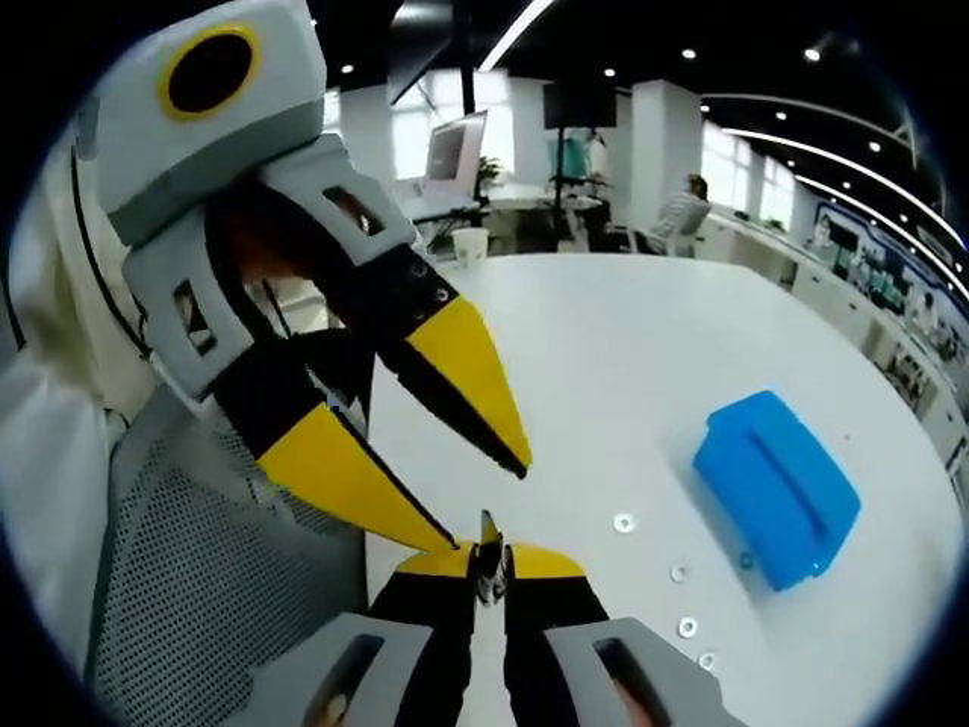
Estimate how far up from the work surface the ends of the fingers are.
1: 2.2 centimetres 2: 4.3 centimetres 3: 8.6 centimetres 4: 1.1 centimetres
3
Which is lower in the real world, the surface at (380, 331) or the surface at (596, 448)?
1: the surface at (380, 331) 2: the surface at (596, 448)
2
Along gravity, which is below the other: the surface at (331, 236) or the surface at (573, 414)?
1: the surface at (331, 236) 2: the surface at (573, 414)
2
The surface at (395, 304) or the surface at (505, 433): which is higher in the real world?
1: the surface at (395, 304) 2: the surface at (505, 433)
1
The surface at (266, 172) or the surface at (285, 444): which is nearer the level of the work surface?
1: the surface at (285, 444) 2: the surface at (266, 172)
1
